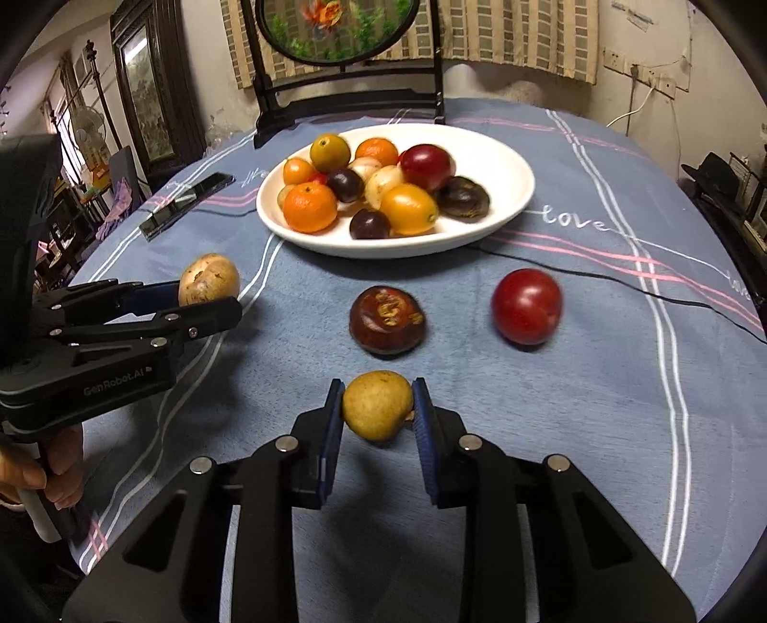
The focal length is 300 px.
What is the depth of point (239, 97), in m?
1.048
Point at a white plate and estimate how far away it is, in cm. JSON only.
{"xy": [508, 192], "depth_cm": 22.3}
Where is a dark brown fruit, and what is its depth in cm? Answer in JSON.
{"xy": [387, 320], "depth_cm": 15.3}
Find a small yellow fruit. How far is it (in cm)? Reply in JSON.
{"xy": [377, 405], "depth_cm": 10.2}
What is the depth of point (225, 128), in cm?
118.6
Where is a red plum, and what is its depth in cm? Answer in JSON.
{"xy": [527, 305], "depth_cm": 13.3}
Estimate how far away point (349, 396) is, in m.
0.107
